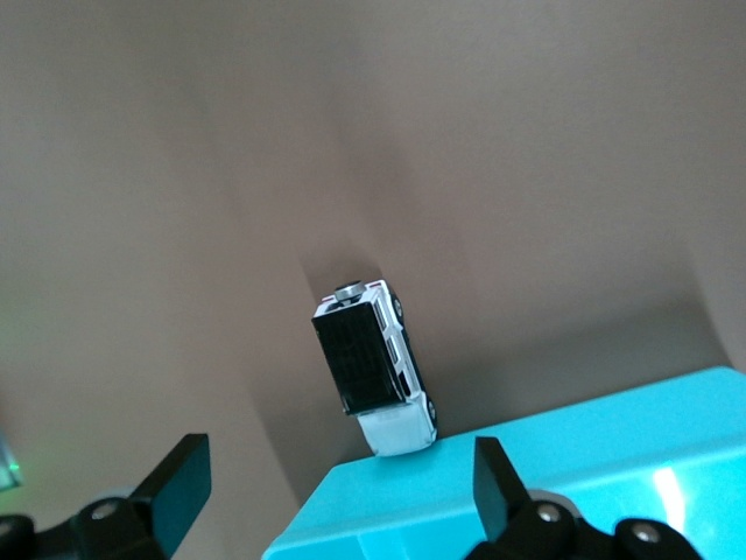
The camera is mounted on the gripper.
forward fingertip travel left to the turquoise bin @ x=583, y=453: 0.067 m
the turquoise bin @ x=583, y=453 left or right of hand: Right
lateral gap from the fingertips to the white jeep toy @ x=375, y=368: 0.012 m to the right
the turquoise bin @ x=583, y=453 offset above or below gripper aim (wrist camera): 0.039 m down
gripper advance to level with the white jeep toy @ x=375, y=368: 0.109 m
